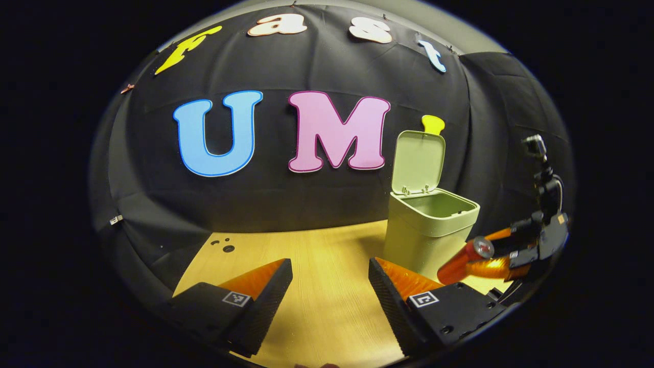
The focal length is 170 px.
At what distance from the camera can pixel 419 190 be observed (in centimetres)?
45.6

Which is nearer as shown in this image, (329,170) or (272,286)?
(272,286)

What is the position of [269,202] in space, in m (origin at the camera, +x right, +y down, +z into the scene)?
(-0.218, 0.055, 0.574)

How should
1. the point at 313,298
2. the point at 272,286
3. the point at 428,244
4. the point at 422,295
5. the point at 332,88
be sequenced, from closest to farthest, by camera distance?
1. the point at 422,295
2. the point at 272,286
3. the point at 428,244
4. the point at 313,298
5. the point at 332,88

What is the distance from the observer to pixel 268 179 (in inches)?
20.91

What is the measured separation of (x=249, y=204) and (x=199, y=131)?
0.354 m

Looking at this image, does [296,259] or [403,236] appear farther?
[296,259]

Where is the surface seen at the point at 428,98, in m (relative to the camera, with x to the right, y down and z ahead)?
(0.441, -0.451, 0.512)

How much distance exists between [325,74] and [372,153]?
362mm

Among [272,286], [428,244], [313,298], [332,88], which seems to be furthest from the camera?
[332,88]

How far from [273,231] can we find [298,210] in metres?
0.161

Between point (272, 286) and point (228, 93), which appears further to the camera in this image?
point (228, 93)

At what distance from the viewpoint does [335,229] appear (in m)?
0.703

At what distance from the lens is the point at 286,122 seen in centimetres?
45.9

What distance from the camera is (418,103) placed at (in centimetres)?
51.4

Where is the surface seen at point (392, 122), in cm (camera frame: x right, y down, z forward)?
(23.9, -28.1, 53.2)

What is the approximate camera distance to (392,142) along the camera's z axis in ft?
1.858

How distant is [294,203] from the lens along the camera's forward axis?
1.967 ft

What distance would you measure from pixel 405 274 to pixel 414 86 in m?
0.730

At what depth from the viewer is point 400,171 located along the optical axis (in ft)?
1.372

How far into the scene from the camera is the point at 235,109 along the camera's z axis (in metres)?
0.389

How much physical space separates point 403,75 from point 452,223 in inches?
24.40

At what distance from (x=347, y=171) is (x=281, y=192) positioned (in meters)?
0.251
